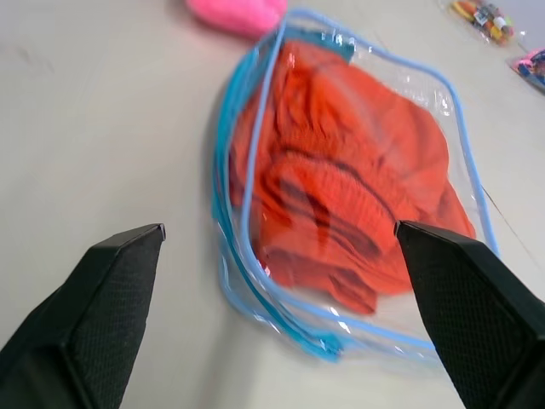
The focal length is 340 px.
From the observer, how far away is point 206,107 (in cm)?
23.2

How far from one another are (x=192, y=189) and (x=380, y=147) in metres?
0.12

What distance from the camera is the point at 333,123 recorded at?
209 mm

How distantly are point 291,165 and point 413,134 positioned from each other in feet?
0.38

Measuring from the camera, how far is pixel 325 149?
196mm

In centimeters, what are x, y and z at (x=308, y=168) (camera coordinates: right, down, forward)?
(2.3, -2.0, 18.7)

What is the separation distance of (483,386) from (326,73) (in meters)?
0.21

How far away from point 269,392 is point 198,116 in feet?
0.55

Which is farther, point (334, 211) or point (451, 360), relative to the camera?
point (334, 211)

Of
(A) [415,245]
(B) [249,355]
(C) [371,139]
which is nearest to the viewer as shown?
(A) [415,245]

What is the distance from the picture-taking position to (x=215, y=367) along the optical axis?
0.481 feet

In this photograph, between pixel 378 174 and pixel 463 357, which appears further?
pixel 378 174

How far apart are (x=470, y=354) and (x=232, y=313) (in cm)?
11.3

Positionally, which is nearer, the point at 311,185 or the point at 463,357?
the point at 463,357

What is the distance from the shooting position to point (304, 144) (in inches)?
7.80

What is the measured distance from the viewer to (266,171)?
0.619 feet

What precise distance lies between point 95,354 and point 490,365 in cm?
7.3

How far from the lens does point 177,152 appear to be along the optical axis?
0.20 meters

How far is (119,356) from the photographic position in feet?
0.23

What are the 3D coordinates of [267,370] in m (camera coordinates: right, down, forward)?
(0.000, 0.076, 0.153)

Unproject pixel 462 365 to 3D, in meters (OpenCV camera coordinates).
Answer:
(0.041, 0.034, 0.070)

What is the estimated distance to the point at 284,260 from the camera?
0.17 meters

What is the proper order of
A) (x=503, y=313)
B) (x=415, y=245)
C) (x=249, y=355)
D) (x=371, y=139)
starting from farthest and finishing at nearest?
(x=371, y=139) → (x=249, y=355) → (x=415, y=245) → (x=503, y=313)
